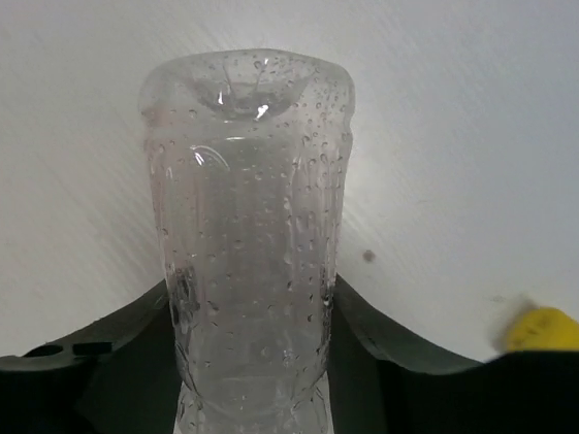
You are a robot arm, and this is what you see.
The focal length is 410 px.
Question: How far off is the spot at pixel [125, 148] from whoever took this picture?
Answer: 8.2 in

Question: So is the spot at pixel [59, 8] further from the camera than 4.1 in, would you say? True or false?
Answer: true

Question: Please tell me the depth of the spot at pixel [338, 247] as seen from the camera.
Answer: 8.5 in

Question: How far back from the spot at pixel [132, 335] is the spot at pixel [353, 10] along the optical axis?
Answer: 4.8 in

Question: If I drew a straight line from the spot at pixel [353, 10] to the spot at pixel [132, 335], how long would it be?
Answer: 7.4 in

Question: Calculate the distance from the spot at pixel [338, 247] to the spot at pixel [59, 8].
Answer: 7.3 in

